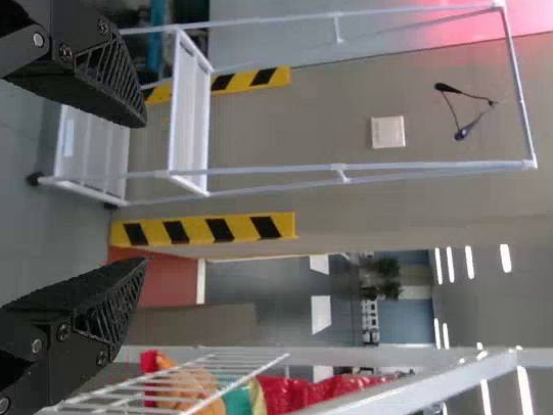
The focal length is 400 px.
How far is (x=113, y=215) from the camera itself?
67.96 inches

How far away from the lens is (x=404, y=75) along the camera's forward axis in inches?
59.75

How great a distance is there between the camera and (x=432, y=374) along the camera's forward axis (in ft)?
0.85

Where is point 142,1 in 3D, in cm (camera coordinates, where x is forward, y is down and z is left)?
(203.3, -106.0, 68.7)

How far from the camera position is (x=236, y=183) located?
1606 mm

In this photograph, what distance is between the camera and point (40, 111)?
1.40 meters

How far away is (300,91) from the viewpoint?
5.325ft

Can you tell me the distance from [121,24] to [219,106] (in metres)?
0.68

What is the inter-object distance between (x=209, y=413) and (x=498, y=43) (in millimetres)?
1631

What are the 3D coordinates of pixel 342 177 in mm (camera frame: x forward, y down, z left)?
(1292, -98, -216)

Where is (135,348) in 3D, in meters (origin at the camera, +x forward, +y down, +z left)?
(0.463, 0.158, 0.159)

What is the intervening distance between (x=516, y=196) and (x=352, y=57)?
0.82 m

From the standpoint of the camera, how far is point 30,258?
53.31 inches

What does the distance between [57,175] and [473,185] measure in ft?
4.59

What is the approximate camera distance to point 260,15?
70.38 inches

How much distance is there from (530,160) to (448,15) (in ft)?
2.37

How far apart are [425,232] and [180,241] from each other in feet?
3.16

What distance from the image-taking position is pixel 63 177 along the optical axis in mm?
1332
